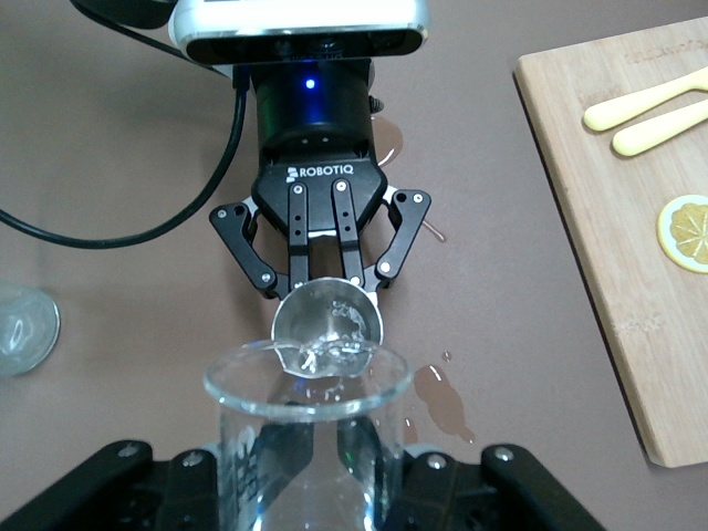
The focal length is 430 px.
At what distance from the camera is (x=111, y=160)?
379mm

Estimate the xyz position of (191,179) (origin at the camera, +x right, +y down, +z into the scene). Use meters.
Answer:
(-0.142, -0.076, 0.369)

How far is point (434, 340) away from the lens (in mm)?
321

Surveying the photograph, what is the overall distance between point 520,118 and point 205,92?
11.11 inches

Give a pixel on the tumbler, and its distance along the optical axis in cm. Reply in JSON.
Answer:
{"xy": [306, 443], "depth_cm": 9.6}

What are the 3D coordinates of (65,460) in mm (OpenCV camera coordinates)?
(-216, 144, 315)

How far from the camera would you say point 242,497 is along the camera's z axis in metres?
0.09

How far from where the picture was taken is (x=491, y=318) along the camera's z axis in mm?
322

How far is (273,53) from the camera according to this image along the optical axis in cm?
19.0

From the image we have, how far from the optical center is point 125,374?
329mm

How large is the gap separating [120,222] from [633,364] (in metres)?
0.41

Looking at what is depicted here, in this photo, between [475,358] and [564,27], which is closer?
[475,358]

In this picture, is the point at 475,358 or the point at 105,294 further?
the point at 105,294

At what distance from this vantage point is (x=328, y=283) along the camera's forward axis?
0.21 m

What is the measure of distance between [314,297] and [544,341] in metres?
0.19

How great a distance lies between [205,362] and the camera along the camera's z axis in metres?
0.33

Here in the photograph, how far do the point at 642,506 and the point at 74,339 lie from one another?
1.418 ft

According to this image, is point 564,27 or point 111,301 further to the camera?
point 564,27
